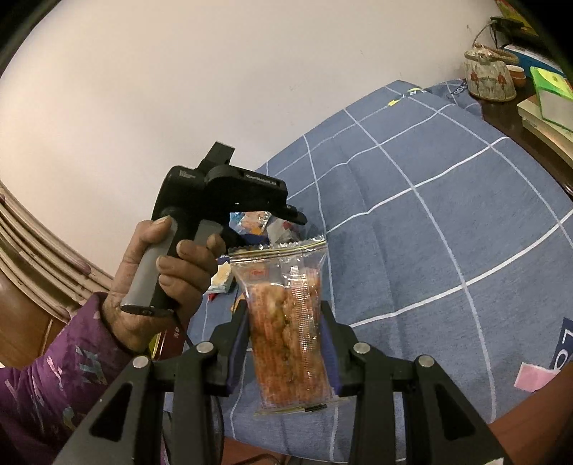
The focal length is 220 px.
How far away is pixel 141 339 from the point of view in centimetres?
15.9

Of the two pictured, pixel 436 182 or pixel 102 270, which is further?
pixel 102 270

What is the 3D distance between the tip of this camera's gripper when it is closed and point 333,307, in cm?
9.5

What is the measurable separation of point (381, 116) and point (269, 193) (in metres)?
0.301

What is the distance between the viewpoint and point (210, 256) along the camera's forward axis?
7.00 inches

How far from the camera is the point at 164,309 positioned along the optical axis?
0.141 m

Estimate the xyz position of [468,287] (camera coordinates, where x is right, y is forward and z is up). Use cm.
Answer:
(14.6, 12.5, -3.1)

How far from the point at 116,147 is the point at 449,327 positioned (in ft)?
2.814

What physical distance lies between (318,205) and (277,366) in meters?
0.254

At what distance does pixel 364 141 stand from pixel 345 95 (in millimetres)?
213

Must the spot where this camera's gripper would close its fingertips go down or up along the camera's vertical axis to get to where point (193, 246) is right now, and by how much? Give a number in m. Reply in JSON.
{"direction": "up", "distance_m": 0.037}

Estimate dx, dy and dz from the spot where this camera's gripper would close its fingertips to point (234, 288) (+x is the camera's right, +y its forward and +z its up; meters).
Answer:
(-0.078, 0.214, -0.030)

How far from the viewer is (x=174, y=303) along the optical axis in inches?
5.88

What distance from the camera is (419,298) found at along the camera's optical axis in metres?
0.153

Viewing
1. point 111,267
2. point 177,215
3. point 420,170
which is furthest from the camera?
point 111,267

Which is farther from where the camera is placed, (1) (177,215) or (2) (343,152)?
(2) (343,152)

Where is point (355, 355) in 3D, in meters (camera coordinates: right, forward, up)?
(0.026, 0.069, -0.038)

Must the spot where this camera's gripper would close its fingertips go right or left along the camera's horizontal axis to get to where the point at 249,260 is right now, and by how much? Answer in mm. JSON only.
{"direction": "left", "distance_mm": 19}

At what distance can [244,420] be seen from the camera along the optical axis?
0.186 meters

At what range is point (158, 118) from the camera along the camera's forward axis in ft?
1.516

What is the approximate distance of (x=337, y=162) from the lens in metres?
0.342

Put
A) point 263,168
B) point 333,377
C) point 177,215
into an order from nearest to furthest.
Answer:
point 333,377 < point 177,215 < point 263,168

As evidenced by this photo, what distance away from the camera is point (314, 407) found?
0.299 feet

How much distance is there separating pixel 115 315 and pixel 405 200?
313 millimetres

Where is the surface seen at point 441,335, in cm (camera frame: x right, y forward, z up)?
(11.9, 12.3, -6.6)

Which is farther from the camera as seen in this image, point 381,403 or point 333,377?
point 333,377

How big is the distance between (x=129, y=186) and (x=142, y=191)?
6.3cm
